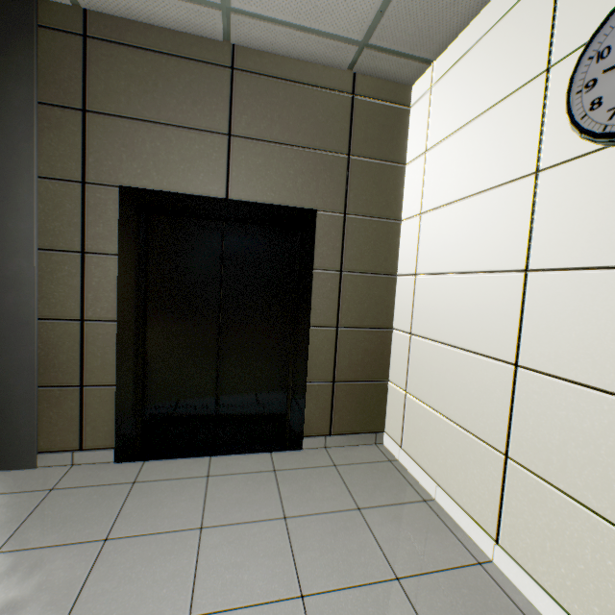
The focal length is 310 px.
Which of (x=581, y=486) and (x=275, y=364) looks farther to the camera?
(x=275, y=364)

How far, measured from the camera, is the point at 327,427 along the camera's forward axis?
9.26ft

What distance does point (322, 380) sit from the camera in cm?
277

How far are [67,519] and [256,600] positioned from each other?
1254 millimetres

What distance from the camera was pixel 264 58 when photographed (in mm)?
2438

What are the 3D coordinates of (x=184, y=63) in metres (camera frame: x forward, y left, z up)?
(2.31, 0.92, 1.83)

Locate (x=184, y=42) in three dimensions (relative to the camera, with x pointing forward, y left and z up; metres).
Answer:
(2.30, 0.92, 1.98)

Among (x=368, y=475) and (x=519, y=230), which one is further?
(x=368, y=475)

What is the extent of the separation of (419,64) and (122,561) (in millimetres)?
3852

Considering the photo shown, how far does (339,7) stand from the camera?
2.01 meters

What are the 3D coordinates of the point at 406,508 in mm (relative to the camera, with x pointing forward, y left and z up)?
(2084, -674, -1364)

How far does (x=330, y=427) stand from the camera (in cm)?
283

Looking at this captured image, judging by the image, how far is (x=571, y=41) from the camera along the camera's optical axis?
1.43m

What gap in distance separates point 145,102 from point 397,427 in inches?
130

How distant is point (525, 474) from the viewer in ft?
5.12

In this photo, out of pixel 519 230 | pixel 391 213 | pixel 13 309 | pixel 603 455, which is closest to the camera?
pixel 603 455

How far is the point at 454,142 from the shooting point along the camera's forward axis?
2180mm

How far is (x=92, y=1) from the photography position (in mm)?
2076

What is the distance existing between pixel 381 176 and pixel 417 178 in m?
0.31

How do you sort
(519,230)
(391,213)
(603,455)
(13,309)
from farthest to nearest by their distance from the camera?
(391,213)
(13,309)
(519,230)
(603,455)

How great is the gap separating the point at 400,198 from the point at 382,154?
413 mm

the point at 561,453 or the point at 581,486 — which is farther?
the point at 561,453

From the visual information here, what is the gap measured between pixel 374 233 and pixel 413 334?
97cm
